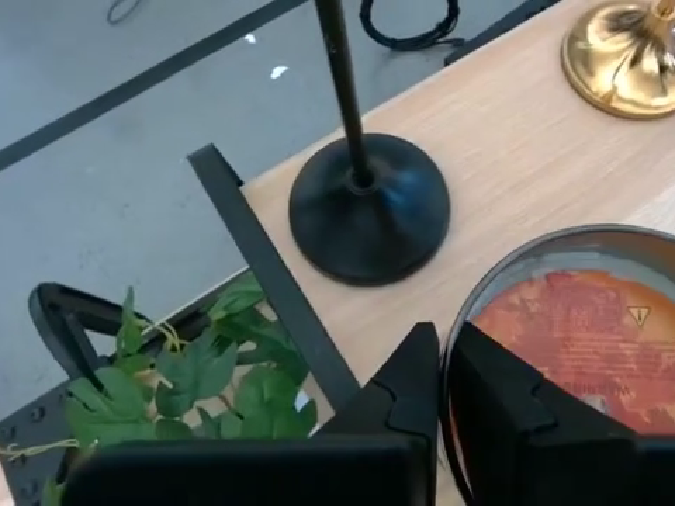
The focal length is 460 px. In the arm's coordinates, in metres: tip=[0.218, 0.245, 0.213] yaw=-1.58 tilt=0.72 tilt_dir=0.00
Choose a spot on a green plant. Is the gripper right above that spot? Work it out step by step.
Green plant: pixel (196, 380)
Where the gripper would land: (424, 374)
Gap right in the image ≈ -0.103 m
Gap up in the image ≈ 0.001 m
Image right, in the arm's axes = (cos(yaw), sin(yaw)) = (cos(-1.58), sin(-1.58)) = (-0.009, -1.000)
Image up, in the arm's axes = (-sin(yaw), cos(yaw)) = (1.000, -0.009)
Move = gap right · image right + gap up · image up = -0.103 · (-0.009, -1.000) + 0.001 · (1.000, -0.009) = (0.002, 0.103) m
New position = tip + move = (0.218, 0.245) + (0.002, 0.103) = (0.220, 0.348) m
Length of the move = √(0.002² + 0.103²) = 0.103 m
Lined up (within 0.02 m)? 0.103 ≥ 0.02, so no
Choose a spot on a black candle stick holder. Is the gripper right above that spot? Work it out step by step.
Black candle stick holder: pixel (366, 204)
Where the gripper would land: (424, 374)
Gap right in the image ≈ -0.023 m
Gap up in the image ≈ 0.064 m
Image right, in the arm's axes = (cos(yaw), sin(yaw)) = (cos(-1.58), sin(-1.58)) = (-0.009, -1.000)
Image up, in the arm's axes = (-sin(yaw), cos(yaw)) = (1.000, -0.009)
Move = gap right · image right + gap up · image up = -0.023 · (-0.009, -1.000) + 0.064 · (1.000, -0.009) = (0.064, 0.022) m
New position = tip + move = (0.218, 0.245) + (0.064, 0.022) = (0.282, 0.267) m
Length of the move = √(0.064² + 0.022²) = 0.068 m
Lined up (within 0.02 m)? 0.068 ≥ 0.02, so no
